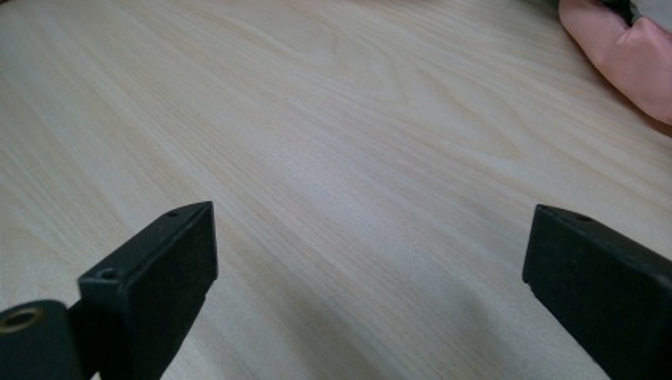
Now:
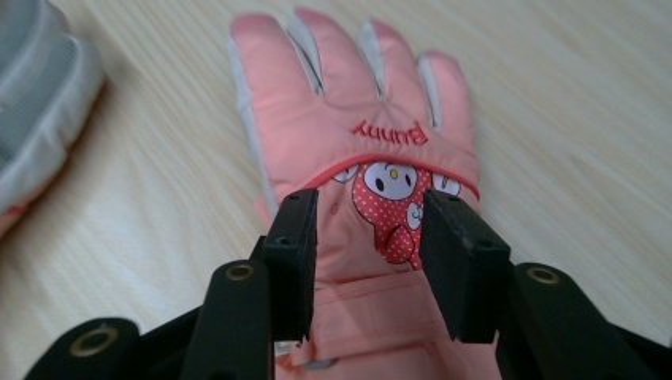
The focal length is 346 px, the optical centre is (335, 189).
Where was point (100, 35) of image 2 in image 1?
out of view
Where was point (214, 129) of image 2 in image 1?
[487, 37]
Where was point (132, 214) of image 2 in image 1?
[446, 107]
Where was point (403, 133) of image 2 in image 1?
out of view
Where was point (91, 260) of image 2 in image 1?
[425, 148]
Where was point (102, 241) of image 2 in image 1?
[428, 131]
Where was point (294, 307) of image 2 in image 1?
on the gripper
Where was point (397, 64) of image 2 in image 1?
out of view
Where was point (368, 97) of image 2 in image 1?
out of view
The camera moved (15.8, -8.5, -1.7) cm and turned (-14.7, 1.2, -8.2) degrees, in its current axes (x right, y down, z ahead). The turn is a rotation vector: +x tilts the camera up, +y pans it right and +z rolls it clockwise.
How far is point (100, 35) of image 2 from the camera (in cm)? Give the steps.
Match in image 1: out of view, so can't triangulate
Depth ≈ 20.0 cm
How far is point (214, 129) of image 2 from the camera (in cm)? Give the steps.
Match in image 1: (487, 37)
Lens distortion: small
With the camera's turn undone = (487, 37) rotated by (14.7, -1.2, 8.2) degrees = (531, -54)
Shift in x = 531 − 214 = 317 px
Pixels from centre = 531 − 335 = 196 px
Depth = (focal length × move right − pixels from centre × move ahead) / shift = (346 × 15.8 − 196 × (-1.7)) / 317 = (5466.8 − (-333.2)) / 317 = 5800 / 317 = 18.3 cm
